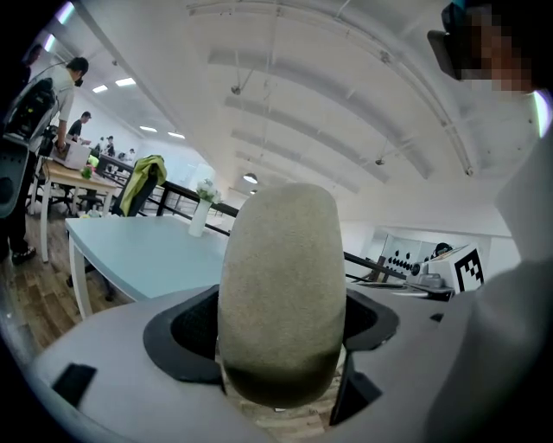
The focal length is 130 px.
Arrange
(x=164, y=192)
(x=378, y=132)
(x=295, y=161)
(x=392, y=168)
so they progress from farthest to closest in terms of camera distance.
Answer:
(x=295, y=161)
(x=392, y=168)
(x=378, y=132)
(x=164, y=192)

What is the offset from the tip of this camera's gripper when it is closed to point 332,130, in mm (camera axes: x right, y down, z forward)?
(1399, -2376, 2663)

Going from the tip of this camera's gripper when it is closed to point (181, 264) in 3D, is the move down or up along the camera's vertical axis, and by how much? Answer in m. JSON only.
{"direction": "down", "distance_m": 0.106}

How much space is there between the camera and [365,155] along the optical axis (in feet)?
9.867

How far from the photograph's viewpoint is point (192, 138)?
2671 mm

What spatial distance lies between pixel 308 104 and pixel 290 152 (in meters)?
2.010

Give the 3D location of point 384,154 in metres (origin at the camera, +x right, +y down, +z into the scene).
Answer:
(2.679, -1.677, 2.500)

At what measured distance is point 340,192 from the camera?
5219mm

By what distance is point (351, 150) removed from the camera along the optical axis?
10.379 ft

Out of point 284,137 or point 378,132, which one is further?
point 284,137

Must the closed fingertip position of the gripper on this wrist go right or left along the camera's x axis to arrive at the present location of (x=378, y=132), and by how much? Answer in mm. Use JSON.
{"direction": "right", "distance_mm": 2161}

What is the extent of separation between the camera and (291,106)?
2.529 meters

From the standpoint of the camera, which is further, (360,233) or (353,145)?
(360,233)

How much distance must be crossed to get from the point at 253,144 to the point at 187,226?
182.79 inches

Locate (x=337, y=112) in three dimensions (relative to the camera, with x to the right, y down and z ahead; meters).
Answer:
(1.299, -2.333, 2.169)

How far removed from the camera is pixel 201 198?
72.8 centimetres

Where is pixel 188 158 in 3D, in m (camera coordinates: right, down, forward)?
(-3.501, -2.494, 4.311)

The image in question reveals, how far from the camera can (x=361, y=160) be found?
10.800 feet

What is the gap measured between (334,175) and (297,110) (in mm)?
2688

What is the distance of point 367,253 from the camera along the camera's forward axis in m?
4.156

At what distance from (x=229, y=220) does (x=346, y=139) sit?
6.093m

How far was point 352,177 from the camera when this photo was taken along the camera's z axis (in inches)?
163.71

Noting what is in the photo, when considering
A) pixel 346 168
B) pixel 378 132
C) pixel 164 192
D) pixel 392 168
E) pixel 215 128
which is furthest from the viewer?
pixel 346 168

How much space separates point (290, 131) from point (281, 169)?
2.134m

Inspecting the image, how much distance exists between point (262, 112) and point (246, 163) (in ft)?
9.885

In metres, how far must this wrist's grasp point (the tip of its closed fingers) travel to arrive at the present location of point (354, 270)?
3.901

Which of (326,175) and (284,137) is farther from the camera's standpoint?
(326,175)
